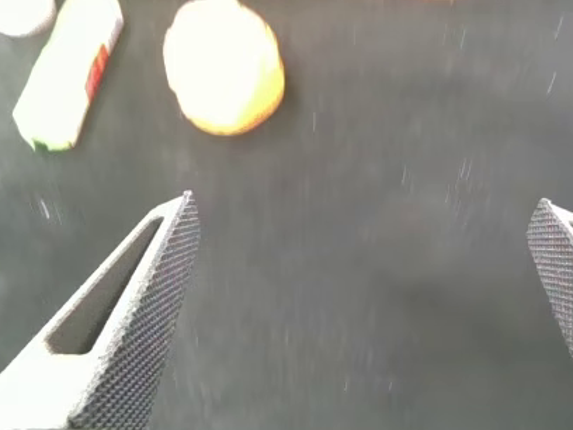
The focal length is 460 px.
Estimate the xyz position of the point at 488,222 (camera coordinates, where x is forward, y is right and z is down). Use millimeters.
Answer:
(274, 126, 5)

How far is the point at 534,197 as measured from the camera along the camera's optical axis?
281 mm

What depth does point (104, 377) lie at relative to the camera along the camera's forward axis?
0.08 meters

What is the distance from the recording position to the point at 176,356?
24.7 cm

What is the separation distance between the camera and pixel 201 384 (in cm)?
23.9

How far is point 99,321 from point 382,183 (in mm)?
225

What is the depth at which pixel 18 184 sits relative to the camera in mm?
305

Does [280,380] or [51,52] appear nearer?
[280,380]

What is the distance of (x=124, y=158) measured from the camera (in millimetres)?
310

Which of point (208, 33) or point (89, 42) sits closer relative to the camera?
point (208, 33)

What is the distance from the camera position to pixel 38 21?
0.37 meters

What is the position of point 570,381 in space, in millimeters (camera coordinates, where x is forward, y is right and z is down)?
(226, 153, 89)

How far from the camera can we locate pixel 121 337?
0.290 feet

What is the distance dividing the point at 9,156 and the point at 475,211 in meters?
0.30

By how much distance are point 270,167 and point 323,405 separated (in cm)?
15.0

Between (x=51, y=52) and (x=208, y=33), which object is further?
(x=51, y=52)

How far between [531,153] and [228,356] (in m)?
0.23

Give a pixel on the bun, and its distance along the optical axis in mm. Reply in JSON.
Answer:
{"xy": [224, 65], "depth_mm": 283}
